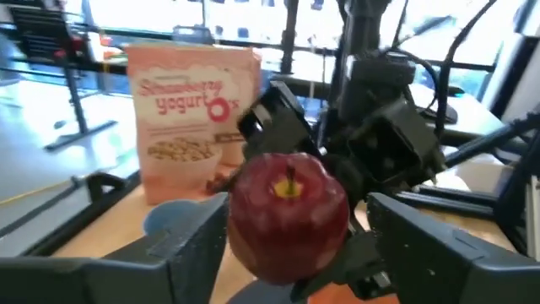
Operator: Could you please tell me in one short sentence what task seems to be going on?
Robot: A robot gripper seems to be grasping or holding a red apple.
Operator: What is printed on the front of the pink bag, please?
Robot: Strawberry yogurt lettering and a bowl picture
Operator: Which one is more distant from the lens: pixel [30, 111] or pixel [18, 171]?
Robot: pixel [30, 111]
Operator: Could you estimate how far the apple located at [287, 214] is from the camera in mm? Digits only.
Robot: 123
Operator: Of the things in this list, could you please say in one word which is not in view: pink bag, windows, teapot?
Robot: Teapot
